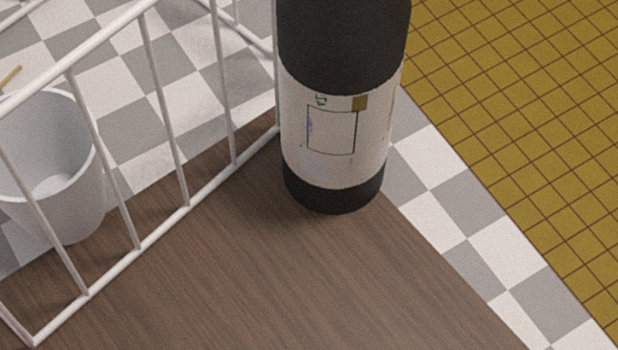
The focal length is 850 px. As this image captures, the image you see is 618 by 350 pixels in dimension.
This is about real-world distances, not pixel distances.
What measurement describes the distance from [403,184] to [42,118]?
261mm

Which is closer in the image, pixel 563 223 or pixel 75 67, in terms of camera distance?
pixel 75 67

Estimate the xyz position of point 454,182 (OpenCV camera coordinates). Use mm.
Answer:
(108, 5, 631)

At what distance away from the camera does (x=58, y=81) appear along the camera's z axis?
674 millimetres

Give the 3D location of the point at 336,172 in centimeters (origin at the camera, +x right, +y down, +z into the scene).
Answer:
(1.8, -0.1, 56.2)

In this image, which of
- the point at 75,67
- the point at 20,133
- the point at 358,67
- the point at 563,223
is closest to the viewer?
the point at 358,67

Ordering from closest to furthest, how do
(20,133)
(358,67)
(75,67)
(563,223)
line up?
1. (358,67)
2. (20,133)
3. (75,67)
4. (563,223)

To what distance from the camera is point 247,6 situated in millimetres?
713

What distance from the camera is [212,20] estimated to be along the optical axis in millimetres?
486

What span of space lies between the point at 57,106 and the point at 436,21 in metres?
1.274

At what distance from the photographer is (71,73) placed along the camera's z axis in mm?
416

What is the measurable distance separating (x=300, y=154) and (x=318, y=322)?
0.115 metres

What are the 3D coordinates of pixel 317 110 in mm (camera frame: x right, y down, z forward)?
(5, -38, 503)

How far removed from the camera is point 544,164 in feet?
5.157

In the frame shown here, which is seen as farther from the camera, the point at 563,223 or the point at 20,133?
the point at 563,223

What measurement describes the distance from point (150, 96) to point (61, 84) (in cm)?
7.3

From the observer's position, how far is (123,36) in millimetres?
697

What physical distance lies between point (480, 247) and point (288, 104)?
0.607 ft

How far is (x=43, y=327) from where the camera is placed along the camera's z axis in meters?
0.572

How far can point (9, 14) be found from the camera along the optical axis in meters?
0.707

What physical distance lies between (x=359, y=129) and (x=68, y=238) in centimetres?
22.3

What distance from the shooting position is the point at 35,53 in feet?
2.255
